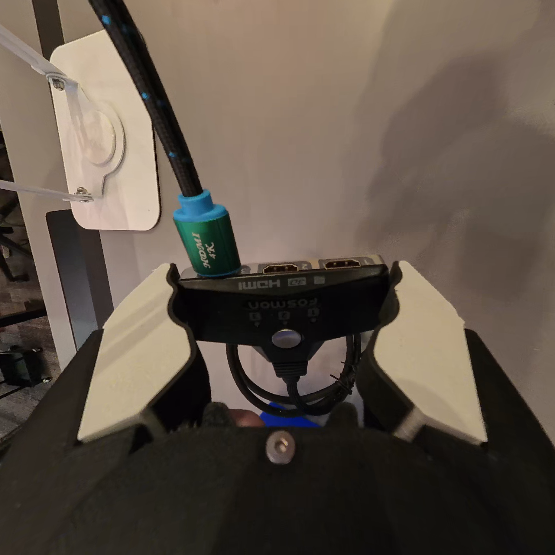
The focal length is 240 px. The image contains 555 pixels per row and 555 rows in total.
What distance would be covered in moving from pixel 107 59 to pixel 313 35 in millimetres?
252

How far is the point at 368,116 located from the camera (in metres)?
0.210

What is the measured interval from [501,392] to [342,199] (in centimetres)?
20.0

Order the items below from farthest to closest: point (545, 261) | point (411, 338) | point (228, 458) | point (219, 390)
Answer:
point (219, 390)
point (545, 261)
point (411, 338)
point (228, 458)

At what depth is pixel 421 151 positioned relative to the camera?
201 mm

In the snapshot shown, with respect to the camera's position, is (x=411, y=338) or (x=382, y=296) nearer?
(x=411, y=338)

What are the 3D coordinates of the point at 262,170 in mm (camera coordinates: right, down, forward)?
(-15, -112, 255)

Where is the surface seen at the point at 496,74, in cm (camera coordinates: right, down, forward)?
(16.0, -14.8, 17.5)

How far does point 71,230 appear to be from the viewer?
386 millimetres

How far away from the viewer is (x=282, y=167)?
0.246 meters

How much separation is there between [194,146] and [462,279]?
303mm

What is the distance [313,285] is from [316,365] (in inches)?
7.92

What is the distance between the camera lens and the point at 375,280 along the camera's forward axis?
3.99 inches

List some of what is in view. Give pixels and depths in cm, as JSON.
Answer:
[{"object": "table", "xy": [306, 129], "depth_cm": 23.1}, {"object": "switch", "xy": [283, 304], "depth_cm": 10.5}]

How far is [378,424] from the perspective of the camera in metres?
0.241

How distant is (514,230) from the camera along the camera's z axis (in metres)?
0.188

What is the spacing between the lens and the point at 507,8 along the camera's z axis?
0.544 ft

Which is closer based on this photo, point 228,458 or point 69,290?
point 228,458
